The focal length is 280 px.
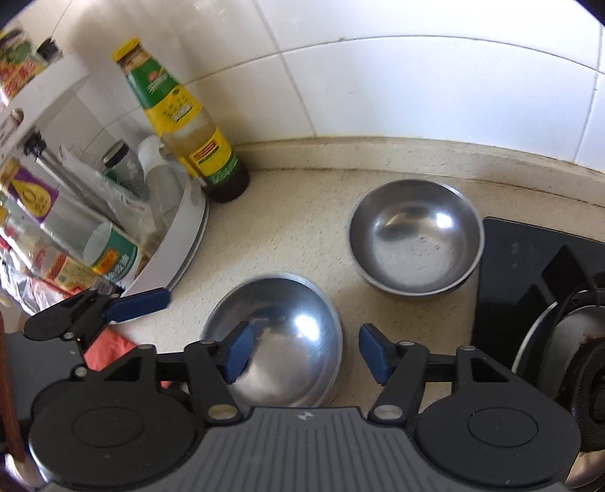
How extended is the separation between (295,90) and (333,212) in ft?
0.492

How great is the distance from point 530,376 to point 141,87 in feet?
1.528

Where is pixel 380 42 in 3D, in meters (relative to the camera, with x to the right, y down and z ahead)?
(0.069, -0.201, 0.193)

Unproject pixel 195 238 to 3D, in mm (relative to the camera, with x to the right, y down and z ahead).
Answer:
(-146, -31, 358)

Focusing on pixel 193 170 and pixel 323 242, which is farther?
pixel 193 170

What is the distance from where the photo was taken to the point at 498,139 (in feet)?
0.753

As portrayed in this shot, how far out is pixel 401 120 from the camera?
26.8 centimetres

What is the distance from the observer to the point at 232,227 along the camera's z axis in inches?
14.50

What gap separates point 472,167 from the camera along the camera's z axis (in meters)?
0.265

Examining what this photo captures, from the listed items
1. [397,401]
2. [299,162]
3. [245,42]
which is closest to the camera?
[397,401]

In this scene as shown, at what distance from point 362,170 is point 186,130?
223 millimetres

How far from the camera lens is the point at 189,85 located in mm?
303

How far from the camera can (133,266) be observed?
0.963 ft

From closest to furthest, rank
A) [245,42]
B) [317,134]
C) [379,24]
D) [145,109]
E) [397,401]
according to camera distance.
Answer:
1. [397,401]
2. [379,24]
3. [245,42]
4. [145,109]
5. [317,134]

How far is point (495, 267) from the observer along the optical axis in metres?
0.221

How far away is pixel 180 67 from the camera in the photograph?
0.276 m

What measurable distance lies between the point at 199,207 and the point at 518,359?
0.408 m

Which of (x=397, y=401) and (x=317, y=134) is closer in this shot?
(x=397, y=401)

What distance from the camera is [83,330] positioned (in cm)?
14.0

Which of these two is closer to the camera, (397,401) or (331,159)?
(397,401)

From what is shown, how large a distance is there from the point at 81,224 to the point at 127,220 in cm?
9.1

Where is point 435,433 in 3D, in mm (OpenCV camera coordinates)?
(28, 36, 47)

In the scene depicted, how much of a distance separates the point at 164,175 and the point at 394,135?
320 mm
